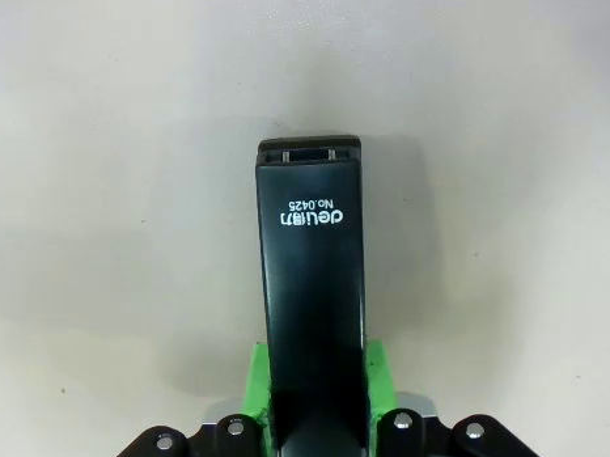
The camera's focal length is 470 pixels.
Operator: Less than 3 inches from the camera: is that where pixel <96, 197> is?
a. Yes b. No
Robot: b.
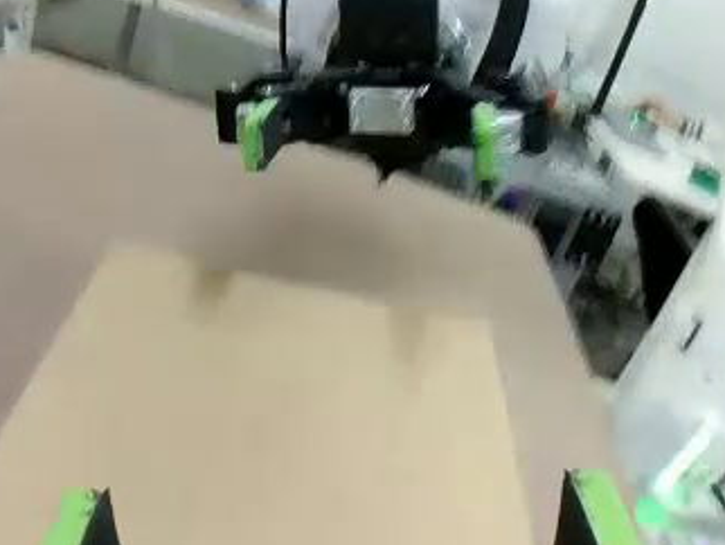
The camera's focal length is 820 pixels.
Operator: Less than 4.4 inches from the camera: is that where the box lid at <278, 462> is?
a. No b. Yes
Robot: a.
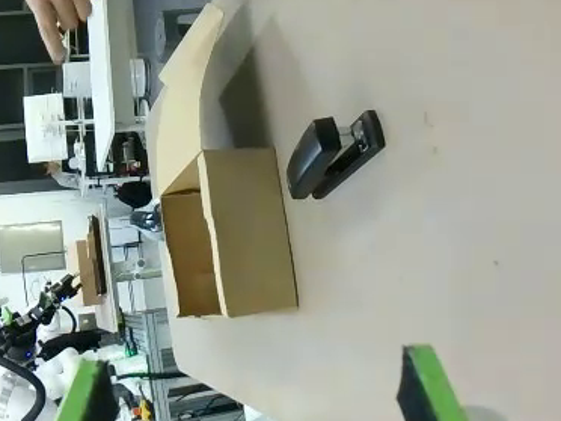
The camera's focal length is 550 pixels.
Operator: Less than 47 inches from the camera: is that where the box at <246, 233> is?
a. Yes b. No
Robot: a.
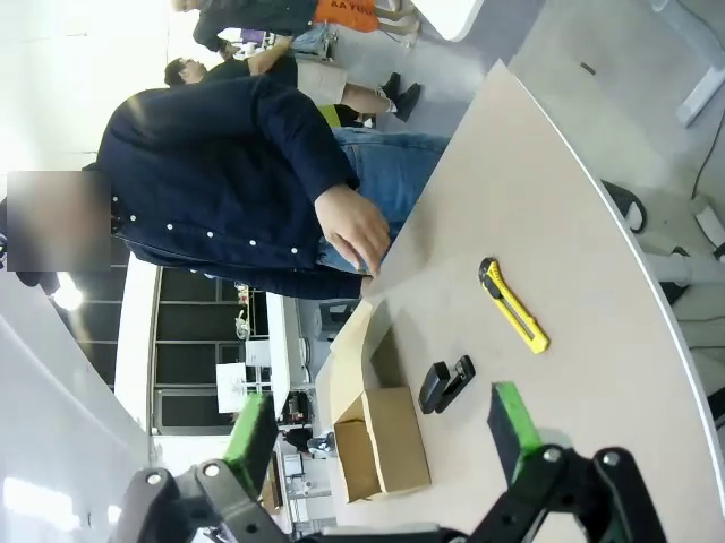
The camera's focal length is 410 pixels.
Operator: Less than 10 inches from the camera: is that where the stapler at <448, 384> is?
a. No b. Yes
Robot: a.
